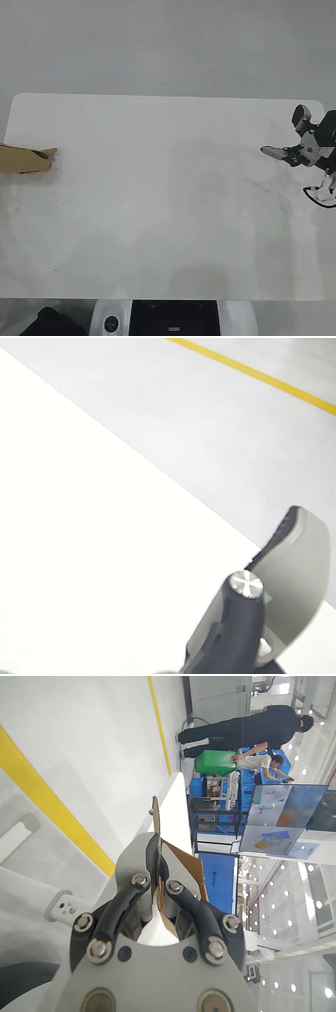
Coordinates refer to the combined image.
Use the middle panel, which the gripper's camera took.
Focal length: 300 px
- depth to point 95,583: 31 centimetres.
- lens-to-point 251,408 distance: 163 centimetres.
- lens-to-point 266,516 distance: 121 centimetres.
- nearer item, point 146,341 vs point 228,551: Point 228,551.
